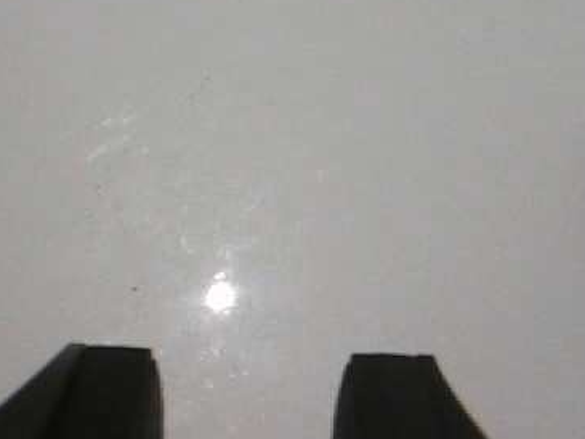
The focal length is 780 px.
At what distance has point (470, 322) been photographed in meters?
0.370

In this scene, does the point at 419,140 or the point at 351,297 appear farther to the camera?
the point at 419,140

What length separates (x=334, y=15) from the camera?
0.502m

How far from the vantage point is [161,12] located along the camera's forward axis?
509mm

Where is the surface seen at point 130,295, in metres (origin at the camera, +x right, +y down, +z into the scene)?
(-0.079, 0.037, 0.380)

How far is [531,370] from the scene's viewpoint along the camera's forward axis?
0.355 m

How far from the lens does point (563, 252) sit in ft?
1.288

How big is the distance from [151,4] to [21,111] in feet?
0.384

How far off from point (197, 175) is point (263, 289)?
81mm

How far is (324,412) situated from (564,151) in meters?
0.199

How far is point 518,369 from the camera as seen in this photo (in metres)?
0.356

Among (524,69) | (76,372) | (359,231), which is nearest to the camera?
(76,372)

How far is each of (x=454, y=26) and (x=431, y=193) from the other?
0.134 m

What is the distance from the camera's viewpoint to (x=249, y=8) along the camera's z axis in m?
0.509

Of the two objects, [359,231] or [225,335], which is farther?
[359,231]

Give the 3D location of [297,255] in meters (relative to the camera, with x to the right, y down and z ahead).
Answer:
(0.002, 0.018, 0.393)

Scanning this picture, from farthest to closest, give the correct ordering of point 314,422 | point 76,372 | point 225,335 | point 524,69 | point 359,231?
point 524,69, point 359,231, point 225,335, point 314,422, point 76,372

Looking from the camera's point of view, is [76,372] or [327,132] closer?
[76,372]

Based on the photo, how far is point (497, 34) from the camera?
0.488 m

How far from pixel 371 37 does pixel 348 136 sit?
8.4cm

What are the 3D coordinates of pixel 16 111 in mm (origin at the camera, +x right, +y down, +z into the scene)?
(-162, -64, 457)

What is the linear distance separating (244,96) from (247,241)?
10.3 centimetres

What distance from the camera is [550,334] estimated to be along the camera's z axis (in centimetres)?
36.6
